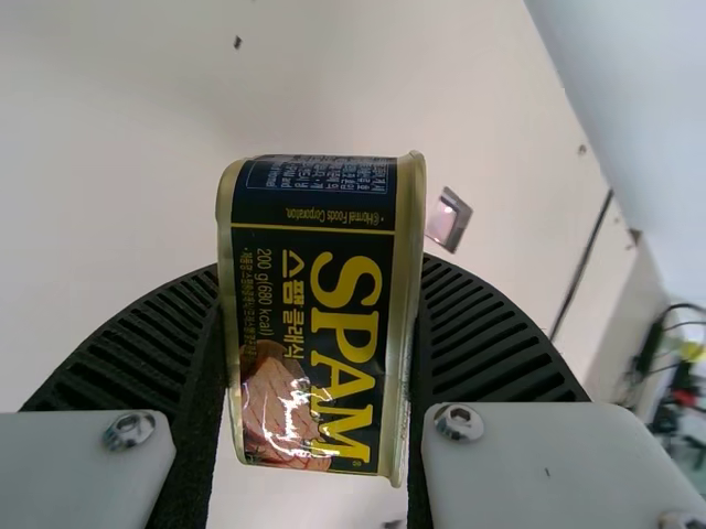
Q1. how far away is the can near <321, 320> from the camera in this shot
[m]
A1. 0.103 meters

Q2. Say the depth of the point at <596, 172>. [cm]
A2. 65.6 centimeters

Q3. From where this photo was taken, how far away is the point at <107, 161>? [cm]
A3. 21.9 centimeters

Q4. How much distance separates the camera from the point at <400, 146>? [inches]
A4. 14.2 inches

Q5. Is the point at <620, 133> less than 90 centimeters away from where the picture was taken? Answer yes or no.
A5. yes

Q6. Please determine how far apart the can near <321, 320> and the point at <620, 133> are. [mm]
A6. 690 millimeters

